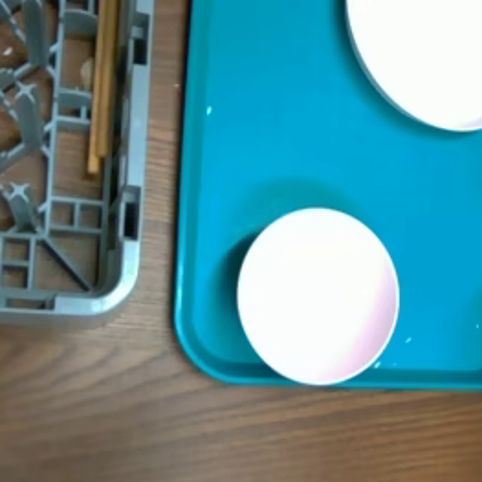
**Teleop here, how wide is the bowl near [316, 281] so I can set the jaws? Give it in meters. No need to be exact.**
0.12

